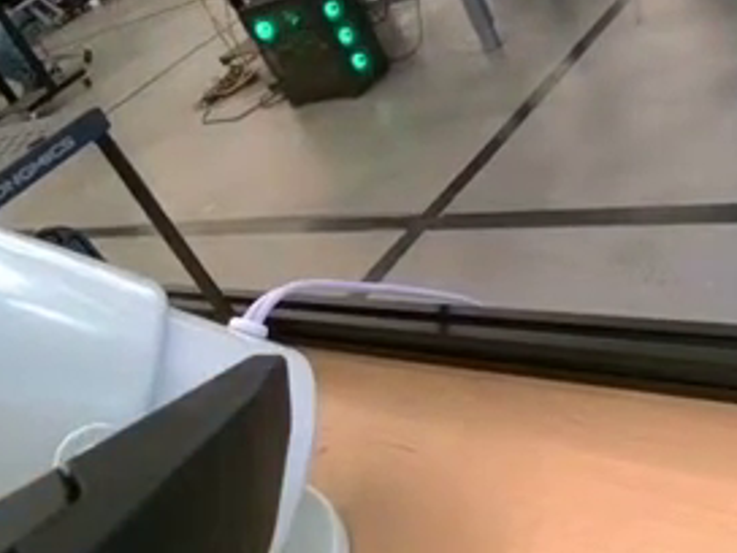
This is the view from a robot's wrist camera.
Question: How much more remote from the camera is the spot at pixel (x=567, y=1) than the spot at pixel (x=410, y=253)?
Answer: approx. 0.99 m

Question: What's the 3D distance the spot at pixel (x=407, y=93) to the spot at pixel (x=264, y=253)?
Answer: approx. 0.93 m

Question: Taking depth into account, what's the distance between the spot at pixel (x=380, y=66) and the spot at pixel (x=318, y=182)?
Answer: approx. 0.81 m

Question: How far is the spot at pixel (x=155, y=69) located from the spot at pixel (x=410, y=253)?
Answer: approx. 2.72 m

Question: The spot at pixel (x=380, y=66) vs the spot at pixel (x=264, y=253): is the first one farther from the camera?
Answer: yes

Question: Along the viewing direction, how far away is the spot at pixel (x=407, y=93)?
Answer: approx. 3.15 m

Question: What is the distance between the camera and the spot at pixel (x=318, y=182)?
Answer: approx. 2.83 m

